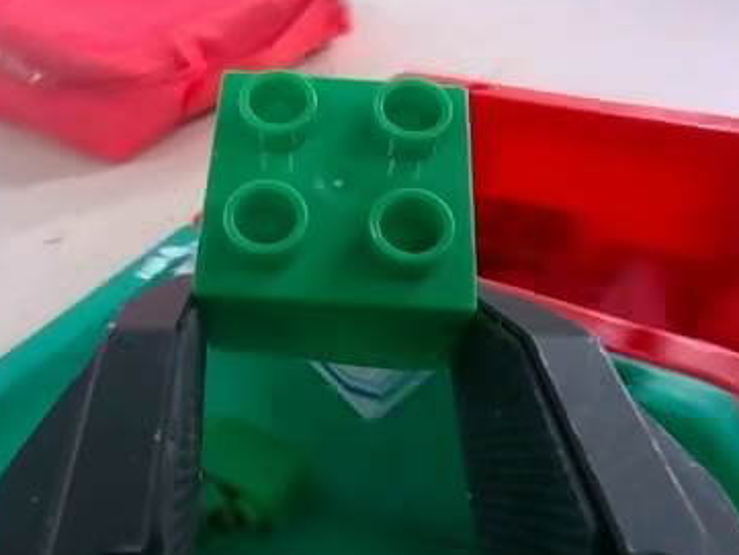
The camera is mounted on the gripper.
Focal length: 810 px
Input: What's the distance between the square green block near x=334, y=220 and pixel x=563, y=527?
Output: About 0.040 metres
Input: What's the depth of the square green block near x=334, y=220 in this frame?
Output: About 0.089 metres
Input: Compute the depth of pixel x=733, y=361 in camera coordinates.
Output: About 0.158 metres
